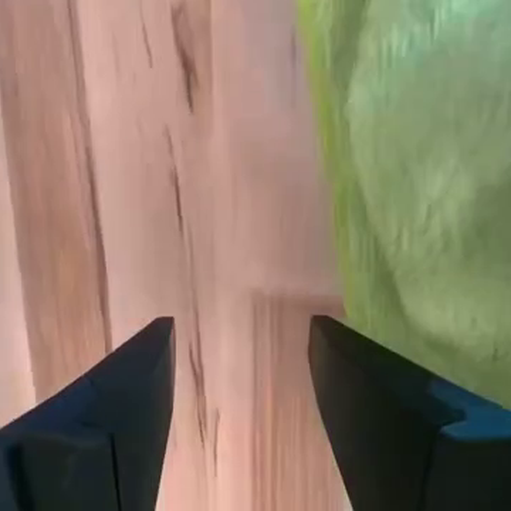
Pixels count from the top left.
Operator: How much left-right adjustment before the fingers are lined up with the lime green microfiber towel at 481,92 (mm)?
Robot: Roughly 56 millimeters to the right for the lime green microfiber towel at 481,92.
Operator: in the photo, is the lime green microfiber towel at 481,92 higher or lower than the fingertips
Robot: The lime green microfiber towel at 481,92 is higher in the photo.
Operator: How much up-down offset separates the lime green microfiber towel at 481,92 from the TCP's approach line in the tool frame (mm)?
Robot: 54 millimeters up.
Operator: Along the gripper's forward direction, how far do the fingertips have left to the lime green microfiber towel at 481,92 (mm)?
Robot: 19 millimeters along the approach axis.
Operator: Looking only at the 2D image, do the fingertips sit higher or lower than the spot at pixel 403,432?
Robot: The fingertips are higher in the 2D image.
